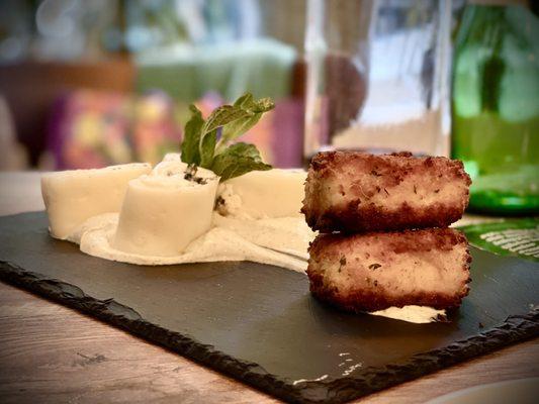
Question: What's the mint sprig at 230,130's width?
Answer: 4.1 cm

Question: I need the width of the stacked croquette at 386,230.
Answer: 5.7 cm

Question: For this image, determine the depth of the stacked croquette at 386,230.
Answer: 38.3 cm

